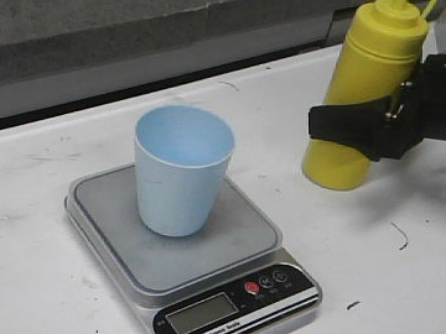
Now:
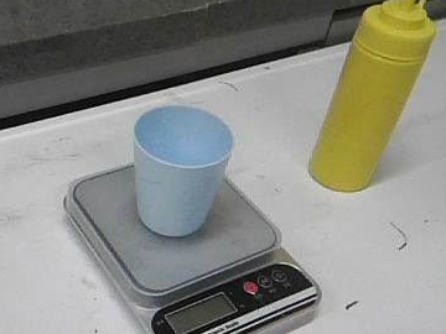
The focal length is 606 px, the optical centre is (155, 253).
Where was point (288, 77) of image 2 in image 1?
[288, 77]
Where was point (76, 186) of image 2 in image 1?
[76, 186]
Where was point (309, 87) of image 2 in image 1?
[309, 87]
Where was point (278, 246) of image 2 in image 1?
[279, 246]
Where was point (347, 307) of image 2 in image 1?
[348, 307]
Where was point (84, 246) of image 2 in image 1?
[85, 246]
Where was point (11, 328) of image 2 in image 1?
[12, 328]
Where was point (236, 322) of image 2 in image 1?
[237, 322]
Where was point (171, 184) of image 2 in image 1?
[172, 184]
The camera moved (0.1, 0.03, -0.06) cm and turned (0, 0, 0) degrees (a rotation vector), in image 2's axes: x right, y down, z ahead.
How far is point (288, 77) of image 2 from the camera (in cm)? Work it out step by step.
In image 1: (288, 77)
Lens distortion: small
Without the rotation = (288, 77) rotated by (0, 0, 0) degrees = (288, 77)
Shift in x = 288 - 288 = 0 px, too small to triangulate
Depth ≈ 76.1 cm
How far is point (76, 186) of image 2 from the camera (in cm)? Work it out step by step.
In image 1: (76, 186)
Lens distortion: small
Without the rotation = (76, 186) rotated by (0, 0, 0) degrees = (76, 186)
Shift in x = 76 - 76 = 0 px, too small to triangulate
Depth ≈ 52.1 cm
